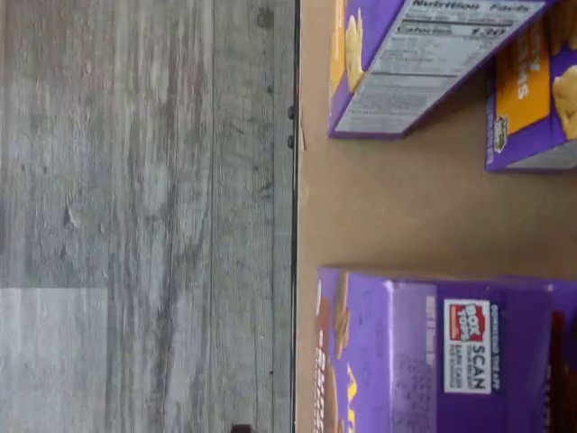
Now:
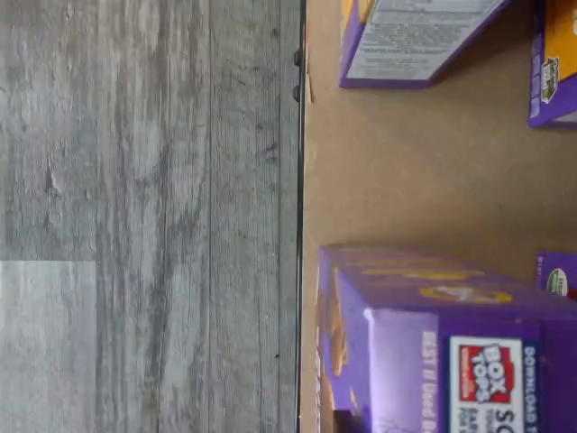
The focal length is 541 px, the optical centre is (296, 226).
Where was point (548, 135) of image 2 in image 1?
[500, 179]
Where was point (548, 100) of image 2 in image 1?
[500, 150]
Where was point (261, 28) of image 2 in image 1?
[257, 86]
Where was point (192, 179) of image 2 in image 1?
[196, 214]
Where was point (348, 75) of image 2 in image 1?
[336, 129]
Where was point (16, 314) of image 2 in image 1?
[33, 337]
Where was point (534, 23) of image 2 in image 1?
[486, 87]
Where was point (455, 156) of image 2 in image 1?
[425, 195]
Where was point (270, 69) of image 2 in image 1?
[264, 119]
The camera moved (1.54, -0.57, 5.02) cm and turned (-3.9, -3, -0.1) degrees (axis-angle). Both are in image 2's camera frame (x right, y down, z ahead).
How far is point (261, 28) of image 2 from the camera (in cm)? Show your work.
Same point in image 1: (257, 86)
Lens distortion: small
Without the rotation = (257, 86) rotated by (3.9, 3, 0.1) degrees = (285, 46)
Shift in x = 285 - 261 = 24 px
Pixels from centre = 285 - 296 = -11 px
Depth = (focal length * move right - pixels from centre * move ahead) / shift = (541 * 1.54 - (-11) * 5.02) / 24 = (833.14 - (-55.22)) / 24 = 888.36 / 24 = 37.0 cm
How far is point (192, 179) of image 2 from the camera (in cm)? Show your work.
Same point in image 1: (196, 214)
Lens distortion: small
Without the rotation = (196, 214) rotated by (3.9, 3, 0.1) degrees = (225, 177)
Shift in x = 225 - 192 = 33 px
Pixels from centre = 225 - 296 = -71 px
Depth = (focal length * move right - pixels from centre * move ahead) / shift = (541 * 1.54 - (-71) * 5.02) / 33 = (833.14 - (-356.42)) / 33 = 1189.56 / 33 = 36.0 cm
